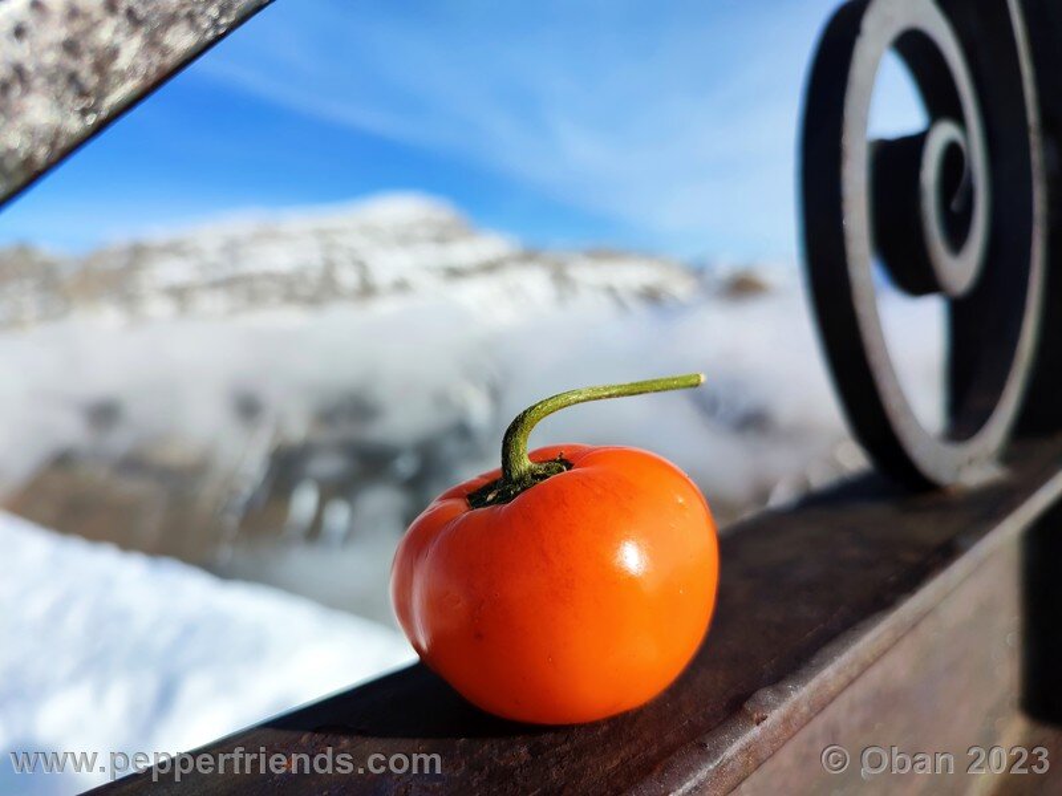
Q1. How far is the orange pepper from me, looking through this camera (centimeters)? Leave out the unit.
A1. 10.2

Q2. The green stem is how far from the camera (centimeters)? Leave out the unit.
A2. 11.3

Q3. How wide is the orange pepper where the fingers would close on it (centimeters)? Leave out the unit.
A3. 3.8

